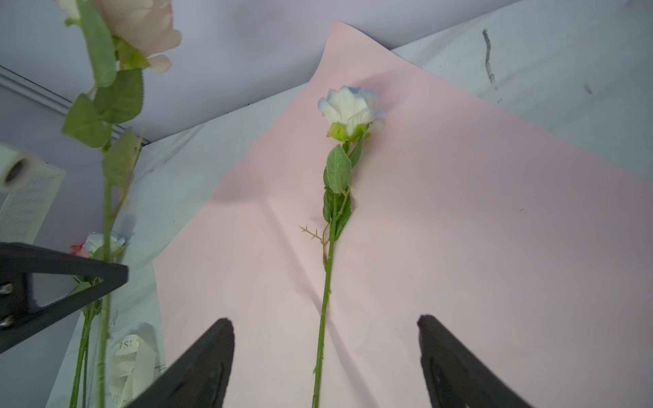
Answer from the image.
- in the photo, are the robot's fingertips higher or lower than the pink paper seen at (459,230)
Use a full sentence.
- The robot's fingertips are lower in the photo.
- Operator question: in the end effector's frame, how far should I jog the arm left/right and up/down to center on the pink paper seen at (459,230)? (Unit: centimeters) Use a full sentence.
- The sideways and vertical offset from the gripper's axis to the pink paper seen at (459,230) is 12.8 centimeters to the right and 3.1 centimeters down.
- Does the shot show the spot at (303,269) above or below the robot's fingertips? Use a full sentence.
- In the shot, the spot at (303,269) is above the robot's fingertips.
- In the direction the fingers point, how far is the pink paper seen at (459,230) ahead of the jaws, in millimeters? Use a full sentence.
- Only counting the approach direction, the pink paper seen at (459,230) is forward of the fingertip plane by 112 millimeters.
